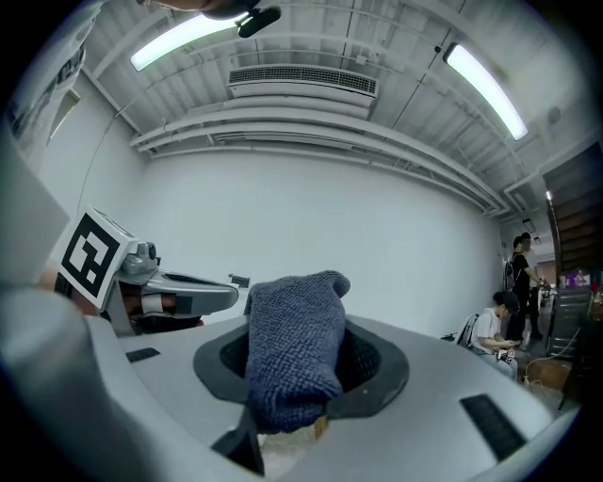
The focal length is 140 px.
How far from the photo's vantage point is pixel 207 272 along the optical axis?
1157 mm

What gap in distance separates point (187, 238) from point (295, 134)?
152.8cm

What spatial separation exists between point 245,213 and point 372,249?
123.8 centimetres

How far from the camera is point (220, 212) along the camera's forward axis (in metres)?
1.272

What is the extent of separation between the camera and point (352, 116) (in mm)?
983

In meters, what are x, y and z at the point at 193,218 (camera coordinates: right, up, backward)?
(-1.121, 0.237, -1.251)

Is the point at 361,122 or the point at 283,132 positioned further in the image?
the point at 283,132

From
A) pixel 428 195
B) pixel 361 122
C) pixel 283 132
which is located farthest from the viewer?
pixel 428 195

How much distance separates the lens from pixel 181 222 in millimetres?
1239

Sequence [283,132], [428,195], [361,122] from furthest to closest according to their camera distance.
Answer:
1. [428,195]
2. [283,132]
3. [361,122]

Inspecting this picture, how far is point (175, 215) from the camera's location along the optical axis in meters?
1.253

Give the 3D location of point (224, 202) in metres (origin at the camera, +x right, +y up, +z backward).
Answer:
(-0.776, 0.389, -1.292)

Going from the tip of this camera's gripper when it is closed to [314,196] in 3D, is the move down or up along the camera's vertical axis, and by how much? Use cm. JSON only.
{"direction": "up", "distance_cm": 49.2}

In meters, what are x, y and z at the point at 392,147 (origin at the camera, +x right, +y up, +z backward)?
(0.872, 0.921, -1.104)

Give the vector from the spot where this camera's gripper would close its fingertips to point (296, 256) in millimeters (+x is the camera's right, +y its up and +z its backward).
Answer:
(-48, -73, -1108)

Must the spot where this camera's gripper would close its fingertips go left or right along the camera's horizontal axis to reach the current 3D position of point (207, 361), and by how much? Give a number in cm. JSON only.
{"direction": "left", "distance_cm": 3.3}

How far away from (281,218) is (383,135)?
1.212 meters

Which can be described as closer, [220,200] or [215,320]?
[215,320]

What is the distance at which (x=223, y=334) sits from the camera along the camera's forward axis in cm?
6.4

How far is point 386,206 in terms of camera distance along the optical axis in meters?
1.343

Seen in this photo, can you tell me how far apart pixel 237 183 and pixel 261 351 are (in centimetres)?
157.8

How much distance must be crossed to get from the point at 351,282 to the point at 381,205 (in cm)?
84.0

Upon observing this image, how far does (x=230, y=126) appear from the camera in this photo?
3.473 ft

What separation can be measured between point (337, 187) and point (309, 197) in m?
0.311

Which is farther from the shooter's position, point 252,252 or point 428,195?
point 428,195

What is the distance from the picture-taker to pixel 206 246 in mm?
1204

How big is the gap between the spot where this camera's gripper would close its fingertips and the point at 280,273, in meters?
1.112
